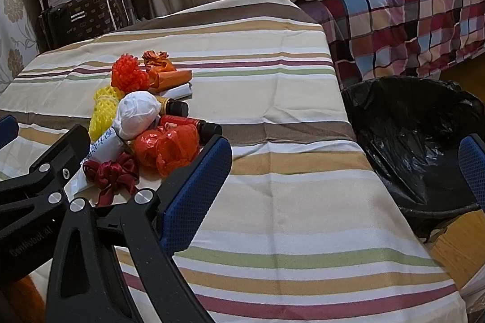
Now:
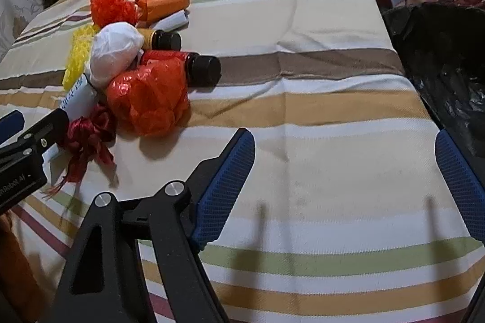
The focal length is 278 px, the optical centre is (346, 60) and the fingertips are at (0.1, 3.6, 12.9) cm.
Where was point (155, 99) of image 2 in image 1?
[179, 153]
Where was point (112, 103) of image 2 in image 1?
[139, 152]
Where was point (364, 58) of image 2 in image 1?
[326, 128]
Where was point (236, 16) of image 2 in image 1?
[230, 92]
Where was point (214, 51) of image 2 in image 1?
[215, 119]
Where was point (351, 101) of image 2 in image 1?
[315, 159]
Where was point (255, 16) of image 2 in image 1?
[245, 93]
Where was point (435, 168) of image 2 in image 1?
[372, 203]
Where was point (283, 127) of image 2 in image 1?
[269, 175]
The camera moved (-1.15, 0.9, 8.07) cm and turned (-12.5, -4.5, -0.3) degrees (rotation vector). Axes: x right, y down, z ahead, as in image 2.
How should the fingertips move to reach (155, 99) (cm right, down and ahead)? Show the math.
Match in image 1: (179, 153)
Lens distortion: noticeable, but triangulation still works here
With the camera's turn undone = (179, 153) rotated by (12.5, 4.5, 0.3) degrees = (214, 86)
Shift in x = 214 - 155 = 59 px
Pixels from centre = 214 - 346 = -132 px
Depth = (focal length * move right - pixels from centre * move ahead) / shift = (278 * (-1.15) - (-132) * 8.07) / 59 = (-319.7 - (-1065.24)) / 59 = 745.54 / 59 = 12.6 cm
Right of the camera ~ -10.5 cm
Down from the camera ~ 2.2 cm
From the fingertips = (right, down, depth) - fingertips = (-10.5, 2.2, 12.6) - (0.1, 3.6, 12.9) = (-10.6, -1.4, -0.3) cm
Between the fingers? no
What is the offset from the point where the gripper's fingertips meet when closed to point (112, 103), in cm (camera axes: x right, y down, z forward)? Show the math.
Match in image 1: (139, 152)
Lens distortion: too large to triangulate
Depth ~ 14.0 cm
Right of the camera ~ -16.3 cm
Down from the camera ~ 3.0 cm
From the fingertips = (right, down, depth) - fingertips = (-16.3, 3.0, 14.0) - (0.1, 3.6, 12.9) = (-16.4, -0.6, 1.1) cm
Between the fingers? no
